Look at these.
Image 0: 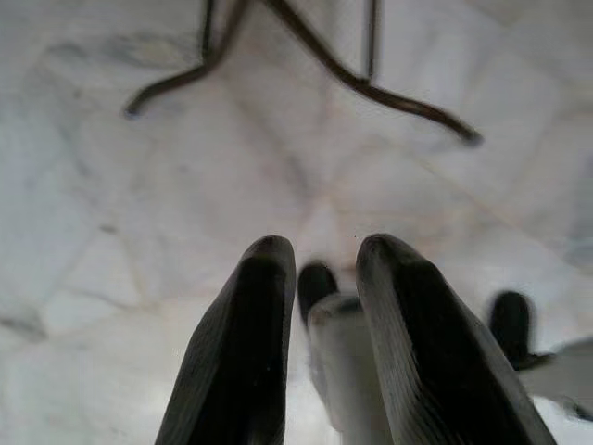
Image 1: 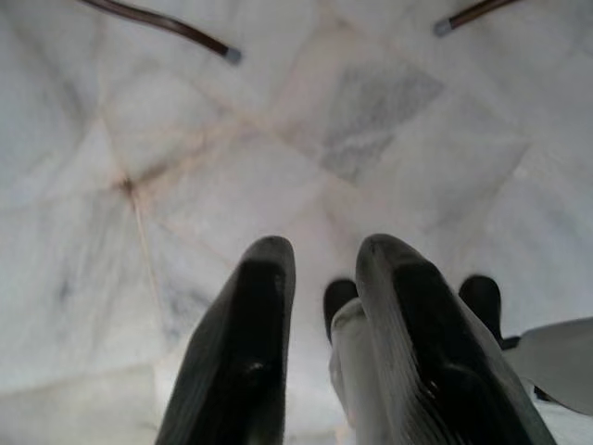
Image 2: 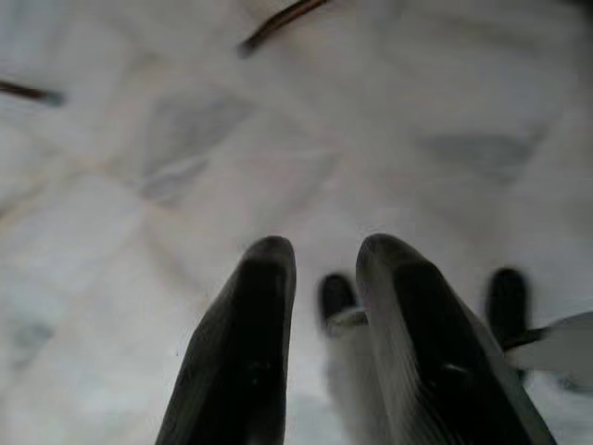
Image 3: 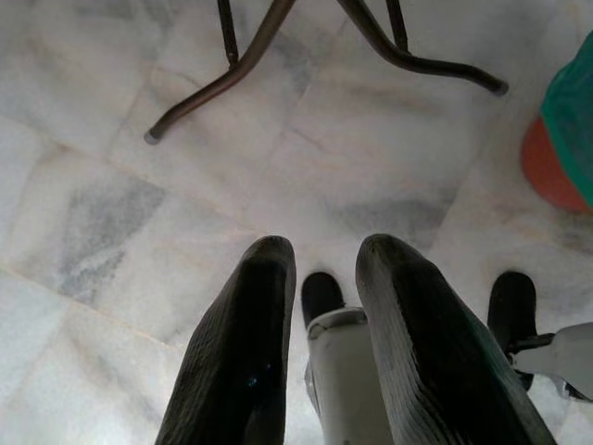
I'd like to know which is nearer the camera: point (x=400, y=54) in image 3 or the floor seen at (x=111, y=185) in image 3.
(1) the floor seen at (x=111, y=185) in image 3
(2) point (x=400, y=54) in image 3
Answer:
2
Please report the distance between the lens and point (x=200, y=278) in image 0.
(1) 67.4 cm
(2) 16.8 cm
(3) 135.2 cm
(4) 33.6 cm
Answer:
1
